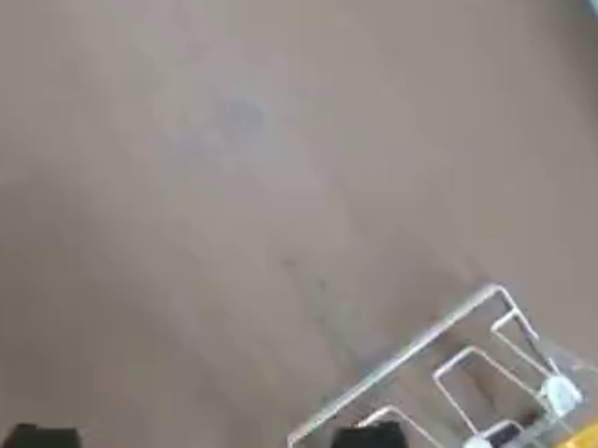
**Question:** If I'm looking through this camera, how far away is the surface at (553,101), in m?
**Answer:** 0.610 m from the camera.

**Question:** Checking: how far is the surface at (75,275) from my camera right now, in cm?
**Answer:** The surface at (75,275) sits about 55.4 cm away.

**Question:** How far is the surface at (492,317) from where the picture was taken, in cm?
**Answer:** Around 62.2 cm.

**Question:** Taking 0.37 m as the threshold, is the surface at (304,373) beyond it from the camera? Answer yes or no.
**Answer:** Yes

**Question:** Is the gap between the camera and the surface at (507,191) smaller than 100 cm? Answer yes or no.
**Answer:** Yes

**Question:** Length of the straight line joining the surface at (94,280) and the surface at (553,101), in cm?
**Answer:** That's roughly 41.0 cm.

